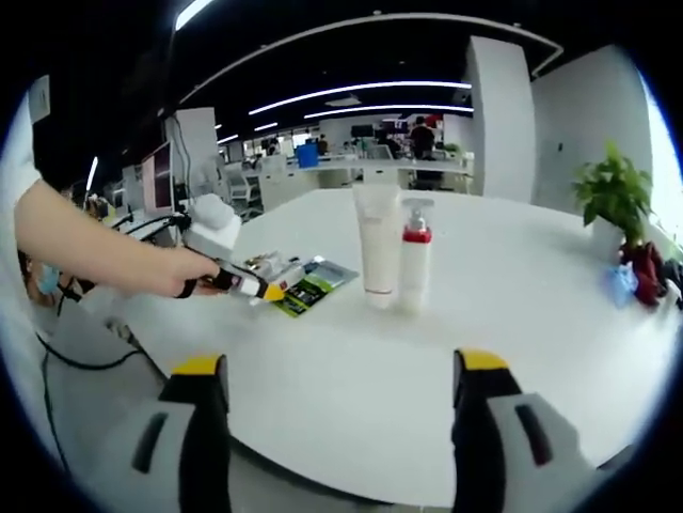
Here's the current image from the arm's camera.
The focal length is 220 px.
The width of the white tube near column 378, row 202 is 5.1 centimeters.
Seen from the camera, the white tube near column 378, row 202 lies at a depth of 26.6 centimeters.
